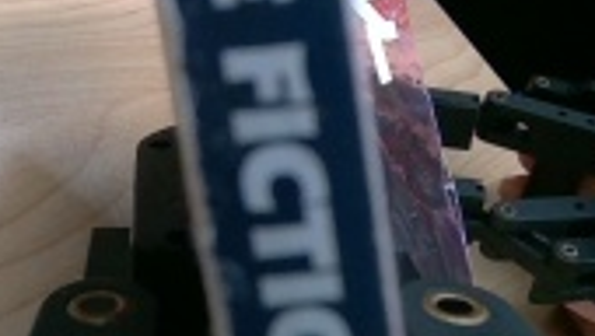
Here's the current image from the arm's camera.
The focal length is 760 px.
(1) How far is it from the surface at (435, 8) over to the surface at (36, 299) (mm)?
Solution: 324
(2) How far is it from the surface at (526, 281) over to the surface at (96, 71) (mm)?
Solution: 198
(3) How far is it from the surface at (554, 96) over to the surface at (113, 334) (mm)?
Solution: 276
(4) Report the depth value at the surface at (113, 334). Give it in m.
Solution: 0.070
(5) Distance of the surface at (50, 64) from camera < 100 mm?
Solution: nope
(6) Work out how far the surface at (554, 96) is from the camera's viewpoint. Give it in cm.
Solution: 31.7
